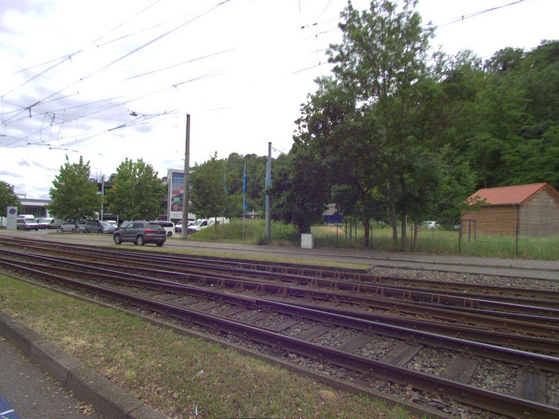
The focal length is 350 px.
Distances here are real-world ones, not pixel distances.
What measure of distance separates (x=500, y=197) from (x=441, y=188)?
620 inches

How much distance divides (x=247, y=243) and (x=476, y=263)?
15562 millimetres

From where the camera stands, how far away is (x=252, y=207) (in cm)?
7935

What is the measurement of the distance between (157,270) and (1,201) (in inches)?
2322

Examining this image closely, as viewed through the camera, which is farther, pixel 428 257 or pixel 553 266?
pixel 428 257

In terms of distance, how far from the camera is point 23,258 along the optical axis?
13908 millimetres

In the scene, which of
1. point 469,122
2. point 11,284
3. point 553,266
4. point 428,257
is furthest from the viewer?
point 469,122

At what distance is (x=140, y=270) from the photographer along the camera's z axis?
10445mm

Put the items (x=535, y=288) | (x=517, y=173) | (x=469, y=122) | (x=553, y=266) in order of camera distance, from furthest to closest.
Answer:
(x=517, y=173)
(x=469, y=122)
(x=553, y=266)
(x=535, y=288)

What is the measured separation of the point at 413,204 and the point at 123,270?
1637cm

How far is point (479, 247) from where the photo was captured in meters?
20.4

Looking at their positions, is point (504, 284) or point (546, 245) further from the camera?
point (546, 245)

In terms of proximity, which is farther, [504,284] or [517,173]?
[517,173]

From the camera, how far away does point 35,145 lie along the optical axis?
19.1m

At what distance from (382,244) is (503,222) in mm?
15558

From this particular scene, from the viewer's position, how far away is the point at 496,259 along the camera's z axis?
18.0m

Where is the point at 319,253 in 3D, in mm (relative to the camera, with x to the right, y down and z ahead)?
(2351, 2563, 21093)

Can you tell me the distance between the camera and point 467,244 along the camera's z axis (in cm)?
2109

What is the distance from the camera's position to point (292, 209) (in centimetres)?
2468

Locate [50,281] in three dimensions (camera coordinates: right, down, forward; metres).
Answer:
(-5.97, 1.84, 8.71)

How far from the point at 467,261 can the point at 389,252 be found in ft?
15.5

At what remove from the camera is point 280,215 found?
2609cm

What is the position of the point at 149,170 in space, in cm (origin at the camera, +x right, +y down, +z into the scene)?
(-1449, -421, 3788)
